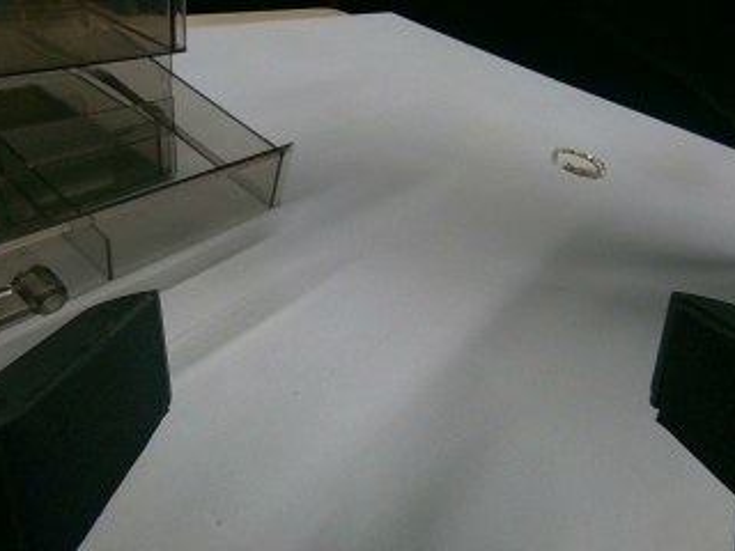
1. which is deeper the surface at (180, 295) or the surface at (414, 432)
The surface at (180, 295).
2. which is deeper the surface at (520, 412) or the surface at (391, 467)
The surface at (520, 412).
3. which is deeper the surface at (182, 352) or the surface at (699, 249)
The surface at (699, 249).
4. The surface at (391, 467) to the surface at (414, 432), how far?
1.7 cm.
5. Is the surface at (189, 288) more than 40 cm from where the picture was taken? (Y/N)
N.
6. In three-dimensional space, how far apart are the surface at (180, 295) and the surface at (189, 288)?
0.6 cm.
